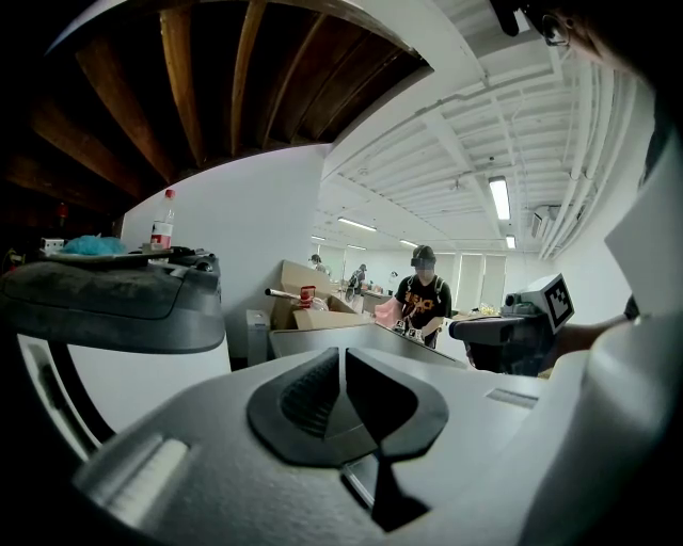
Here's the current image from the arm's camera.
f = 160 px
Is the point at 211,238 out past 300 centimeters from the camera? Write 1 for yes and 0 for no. 0
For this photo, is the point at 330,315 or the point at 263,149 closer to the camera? the point at 330,315
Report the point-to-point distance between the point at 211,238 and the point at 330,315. approx. 117.7 centimeters
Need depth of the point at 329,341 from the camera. approx. 60.5 centimeters
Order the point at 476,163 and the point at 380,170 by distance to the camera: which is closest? the point at 476,163
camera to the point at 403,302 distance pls approx. 154.9 centimeters
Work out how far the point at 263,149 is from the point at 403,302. approx. 199.3 centimeters
